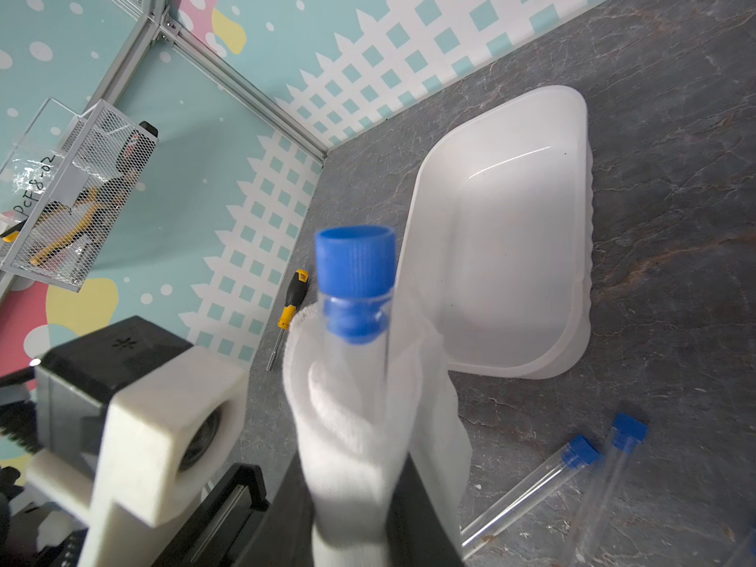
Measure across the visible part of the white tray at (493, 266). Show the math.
True span ≈ 16.9 cm
Opposite edges: (406, 229), (591, 233)
Apparent span = √((591 − 406)² + (233 − 229)²) = 185 px
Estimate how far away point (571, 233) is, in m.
0.284
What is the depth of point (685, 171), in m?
0.240
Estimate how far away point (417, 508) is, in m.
0.065
